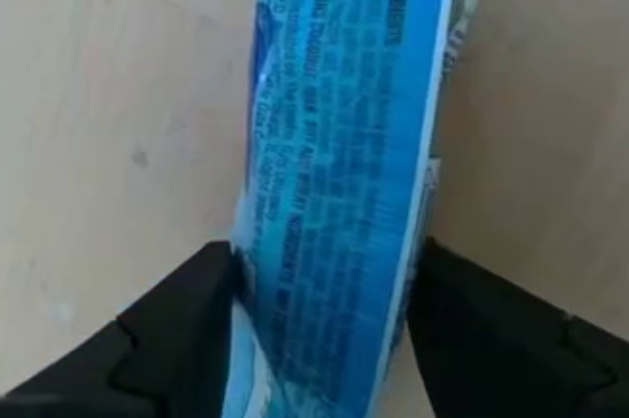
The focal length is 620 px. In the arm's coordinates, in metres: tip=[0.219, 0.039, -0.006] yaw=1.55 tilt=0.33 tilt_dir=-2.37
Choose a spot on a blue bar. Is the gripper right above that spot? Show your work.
Blue bar: at (338, 144)
Going straight down, the gripper lands at: (313, 259)
Gap right in the picture: about 0.007 m
Gap up in the picture: about 0.022 m
Picture right, in the arm's axes = (cos(yaw), sin(yaw)) = (cos(1.55), sin(1.55)) = (0.021, 1.000)
Picture up, in the arm's axes = (-sin(yaw), cos(yaw)) = (-1.000, 0.021)
Move = gap right * picture right + gap up * picture up = 0.007 * (0.021, 1.000) + 0.022 * (-1.000, 0.021) = (-0.022, 0.007) m
New position = tip + move = (0.219, 0.039) + (-0.022, 0.007) = (0.197, 0.046) m
Distance to move = sqrt((-0.022)^2 + 0.007^2) = 0.023 m
Lined up (within 0.02 m)? 0.023 >= 0.02, so no
